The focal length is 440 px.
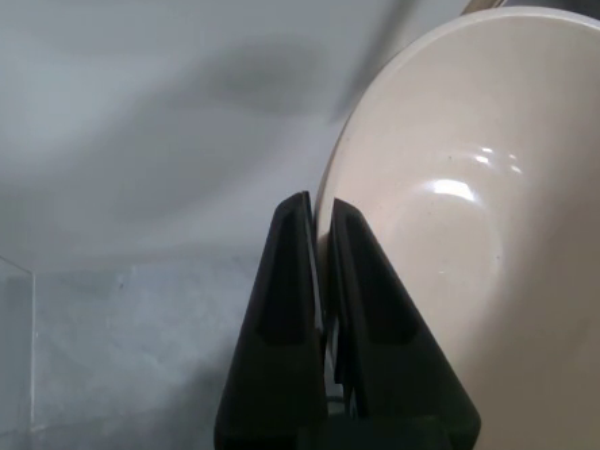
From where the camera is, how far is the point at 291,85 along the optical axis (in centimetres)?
23.4

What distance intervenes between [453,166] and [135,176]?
0.739ft

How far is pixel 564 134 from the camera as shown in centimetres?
14.8

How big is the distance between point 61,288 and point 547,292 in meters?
0.690

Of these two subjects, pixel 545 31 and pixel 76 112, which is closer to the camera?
pixel 545 31

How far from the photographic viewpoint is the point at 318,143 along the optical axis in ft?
1.041

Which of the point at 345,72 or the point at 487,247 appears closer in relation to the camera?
the point at 487,247

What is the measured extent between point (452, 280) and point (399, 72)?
3.18 inches

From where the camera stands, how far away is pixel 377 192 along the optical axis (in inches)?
5.78

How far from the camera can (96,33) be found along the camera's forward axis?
18.5 centimetres

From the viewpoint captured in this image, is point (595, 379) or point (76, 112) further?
point (76, 112)

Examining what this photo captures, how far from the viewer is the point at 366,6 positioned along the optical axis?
0.624 feet

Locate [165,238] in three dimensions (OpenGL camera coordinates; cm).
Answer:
(-14.7, -1.5, -47.8)

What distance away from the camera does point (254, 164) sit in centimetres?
32.6

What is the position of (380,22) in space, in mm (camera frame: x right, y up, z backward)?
(36, 90, -198)

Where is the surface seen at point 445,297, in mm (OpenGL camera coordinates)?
(53, -26, -161)

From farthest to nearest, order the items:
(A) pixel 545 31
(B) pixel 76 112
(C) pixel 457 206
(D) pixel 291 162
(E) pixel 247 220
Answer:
(E) pixel 247 220 → (D) pixel 291 162 → (B) pixel 76 112 → (C) pixel 457 206 → (A) pixel 545 31

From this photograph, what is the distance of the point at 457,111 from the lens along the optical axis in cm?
14.3

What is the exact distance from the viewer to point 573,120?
5.69 inches

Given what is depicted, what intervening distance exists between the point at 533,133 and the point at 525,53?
3.1 cm

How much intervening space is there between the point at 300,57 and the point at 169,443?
2.057 ft

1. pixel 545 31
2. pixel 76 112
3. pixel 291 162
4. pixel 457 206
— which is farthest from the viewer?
pixel 291 162

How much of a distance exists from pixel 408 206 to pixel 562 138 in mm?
55
